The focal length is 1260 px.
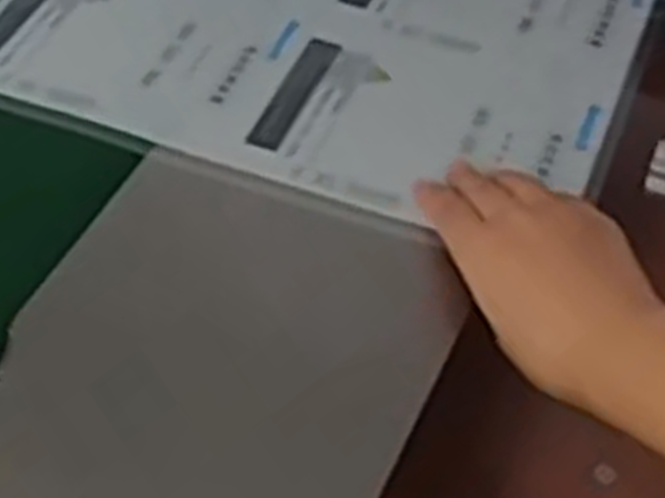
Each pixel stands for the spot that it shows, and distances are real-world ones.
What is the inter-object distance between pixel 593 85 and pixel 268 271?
0.239 m

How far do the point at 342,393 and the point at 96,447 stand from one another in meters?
0.114

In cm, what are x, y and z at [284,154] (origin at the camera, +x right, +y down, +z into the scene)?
(-2.6, -5.1, 67.9)

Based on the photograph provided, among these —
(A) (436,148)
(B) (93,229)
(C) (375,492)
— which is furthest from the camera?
(A) (436,148)

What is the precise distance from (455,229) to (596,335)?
3.95 inches

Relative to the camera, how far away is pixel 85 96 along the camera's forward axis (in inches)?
27.23

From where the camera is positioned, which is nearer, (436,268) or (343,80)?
(436,268)

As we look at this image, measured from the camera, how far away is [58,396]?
55.6cm

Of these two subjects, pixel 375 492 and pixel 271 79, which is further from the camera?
pixel 271 79

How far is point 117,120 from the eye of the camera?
0.688 meters

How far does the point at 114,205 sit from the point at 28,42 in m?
0.153

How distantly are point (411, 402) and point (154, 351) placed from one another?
0.119 meters

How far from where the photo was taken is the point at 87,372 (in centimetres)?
56.3

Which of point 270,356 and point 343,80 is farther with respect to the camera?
point 343,80

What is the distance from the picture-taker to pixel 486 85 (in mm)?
723

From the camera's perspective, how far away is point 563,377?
0.540 meters

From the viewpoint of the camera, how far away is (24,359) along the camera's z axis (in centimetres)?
57.1

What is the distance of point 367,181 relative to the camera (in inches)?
26.36

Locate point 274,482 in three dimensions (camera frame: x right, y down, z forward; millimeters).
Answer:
(-25, 100, 547)

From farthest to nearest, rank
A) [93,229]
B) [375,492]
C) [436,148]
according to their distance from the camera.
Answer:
[436,148]
[93,229]
[375,492]

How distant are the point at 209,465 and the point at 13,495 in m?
0.083

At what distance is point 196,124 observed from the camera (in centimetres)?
69.2

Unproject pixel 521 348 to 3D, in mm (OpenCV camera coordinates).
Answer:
(82, 43, 559)
